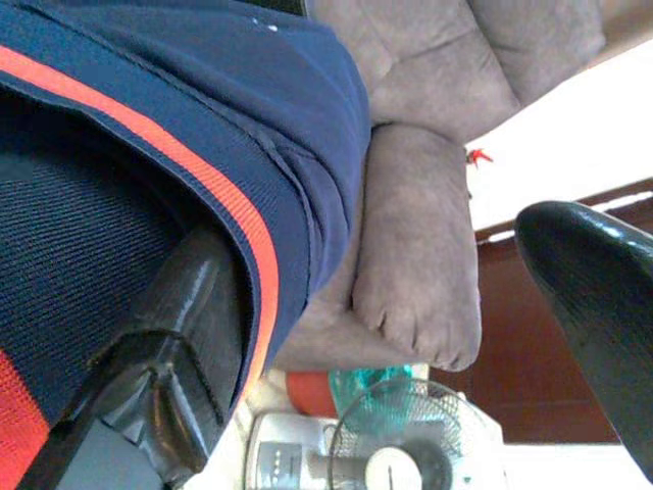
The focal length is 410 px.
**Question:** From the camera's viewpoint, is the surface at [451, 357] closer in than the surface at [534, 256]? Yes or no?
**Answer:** no

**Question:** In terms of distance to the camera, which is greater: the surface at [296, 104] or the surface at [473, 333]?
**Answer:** surface at [473, 333]

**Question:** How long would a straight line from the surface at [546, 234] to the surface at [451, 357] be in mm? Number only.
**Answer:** 688

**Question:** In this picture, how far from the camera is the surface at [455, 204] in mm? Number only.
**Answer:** 863

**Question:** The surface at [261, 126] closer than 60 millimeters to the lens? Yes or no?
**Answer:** no

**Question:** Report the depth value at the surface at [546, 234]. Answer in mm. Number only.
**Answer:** 89

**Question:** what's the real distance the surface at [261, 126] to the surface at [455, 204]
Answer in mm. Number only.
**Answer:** 795

